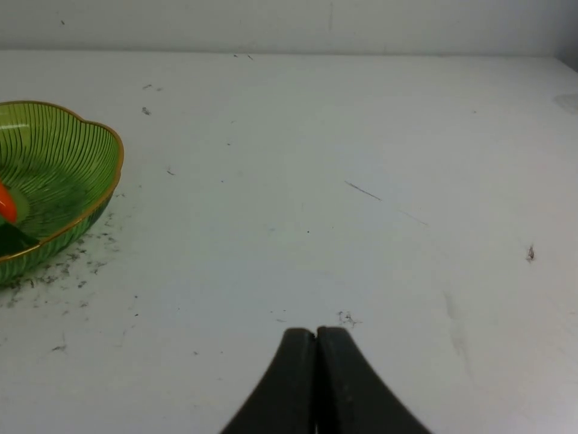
1. What's the z-distance of the spot at <123, 131> from the camera, in mm?
That's 520 millimetres.
2. Does the spot at <198, 111> lie farther from the camera than the spot at <351, 327>?
yes
3. What's the distance from my viewpoint to the spot at <539, 354>, in mm?
308 millimetres or so.
4. How much distance separates the camera from the spot at <518, 367>, in mm?
Maybe 299 millimetres.
5. Does the camera see the spot at <79, 299> at a greater distance than the spot at <262, 410>?
yes
6. What's the spatial distance between the spot at <79, 299> and the spot at <123, 131>, in mm?
Roughly 232 millimetres.
